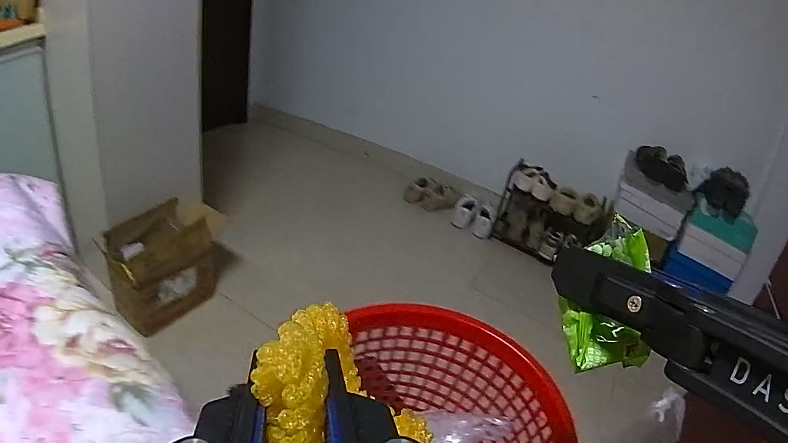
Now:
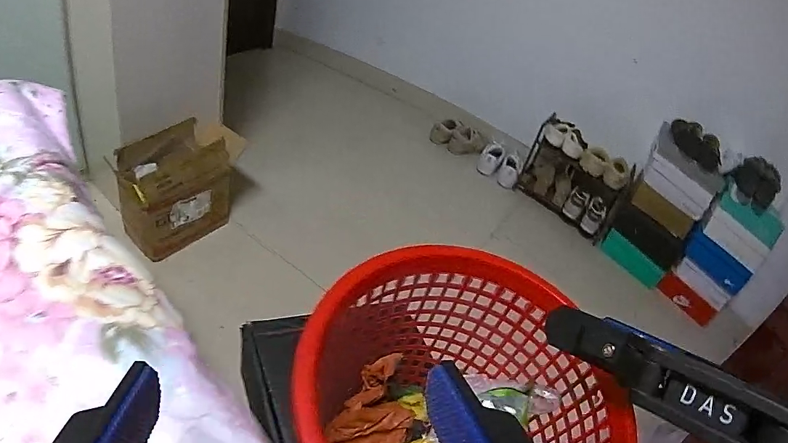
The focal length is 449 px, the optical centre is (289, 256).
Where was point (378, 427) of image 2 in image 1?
out of view
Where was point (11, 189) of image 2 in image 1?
[24, 277]
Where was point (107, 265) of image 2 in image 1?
[110, 338]
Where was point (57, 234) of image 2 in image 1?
[66, 313]
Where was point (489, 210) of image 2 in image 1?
[465, 261]
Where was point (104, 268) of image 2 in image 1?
[108, 340]
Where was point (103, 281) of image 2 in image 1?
[108, 350]
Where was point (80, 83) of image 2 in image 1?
[66, 167]
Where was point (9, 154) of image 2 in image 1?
[18, 245]
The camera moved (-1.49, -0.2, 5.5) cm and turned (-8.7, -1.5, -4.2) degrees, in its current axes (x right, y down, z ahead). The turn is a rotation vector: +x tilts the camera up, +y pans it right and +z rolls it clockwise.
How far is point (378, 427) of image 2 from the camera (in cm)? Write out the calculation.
In image 1: out of view, so can't triangulate
Depth ≈ 29.1 cm
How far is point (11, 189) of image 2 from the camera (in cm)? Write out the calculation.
In image 1: (24, 277)
Lens distortion: too large to triangulate
Depth ≈ 24.3 cm
